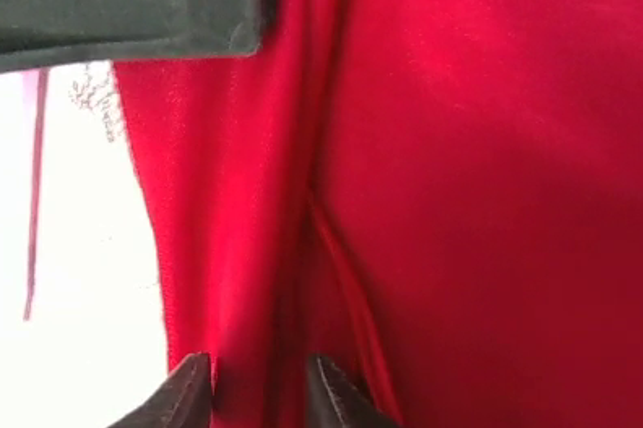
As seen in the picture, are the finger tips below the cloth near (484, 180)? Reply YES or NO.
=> YES
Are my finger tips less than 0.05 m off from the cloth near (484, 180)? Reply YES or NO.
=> NO
